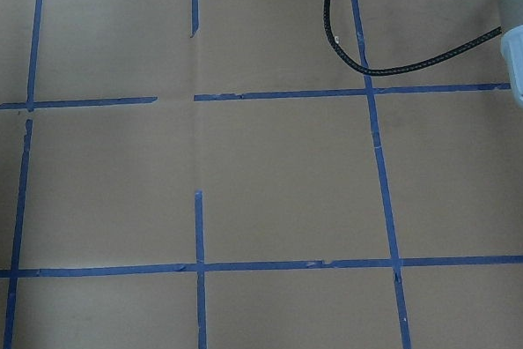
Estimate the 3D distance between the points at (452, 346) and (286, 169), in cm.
28.8
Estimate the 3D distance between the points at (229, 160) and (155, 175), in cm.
10.3
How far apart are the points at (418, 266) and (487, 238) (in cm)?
9.7
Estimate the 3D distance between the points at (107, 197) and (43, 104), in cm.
17.4
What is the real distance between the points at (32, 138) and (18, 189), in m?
0.076
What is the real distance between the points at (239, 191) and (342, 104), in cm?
19.4
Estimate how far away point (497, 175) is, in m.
0.814
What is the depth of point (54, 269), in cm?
79.7
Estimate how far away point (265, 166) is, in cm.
83.6
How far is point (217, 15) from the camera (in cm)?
94.0
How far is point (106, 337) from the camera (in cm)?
75.5
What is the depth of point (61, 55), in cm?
92.6
